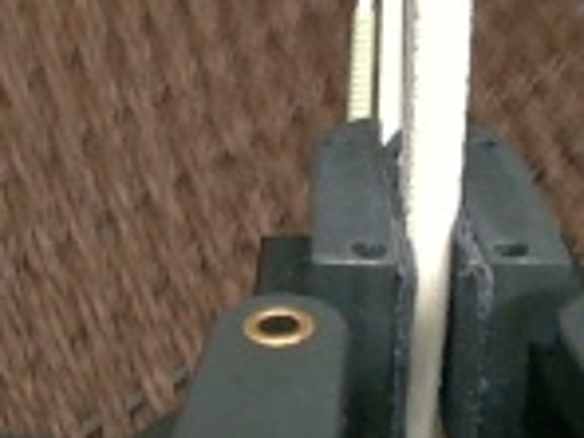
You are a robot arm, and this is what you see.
Operator: Determine the additional camera distance of point (x=234, y=104) over point (x=570, y=321). In centimeters, please.
Robot: 17.2 cm.
Operator: What's the distance between point (x=9, y=361) and point (x=140, y=392) (centimeters)?
Robot: 3.4 cm.
Operator: Is the separation between point (x=9, y=361) and the camera under 42 cm? Write 1 for yes and 0 for no.
Robot: 1
Operator: For this image, is point (x=246, y=187) less than 15 cm away from the camera? Write 1 for yes and 0 for no.
Robot: 0
Operator: how far is point (x=234, y=104) from point (x=53, y=321) in real life
In centimeters, please.
Robot: 7.7 cm.
Operator: Point (x=53, y=321) — depth (centimeters)?
Robot: 22.2 cm.
Operator: What is the depth value of point (x=140, y=392) (centimeters)?
Robot: 21.4 cm.
